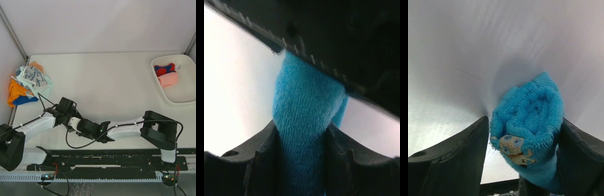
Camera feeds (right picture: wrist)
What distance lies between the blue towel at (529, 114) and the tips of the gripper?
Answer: That's about 2.1 centimetres.
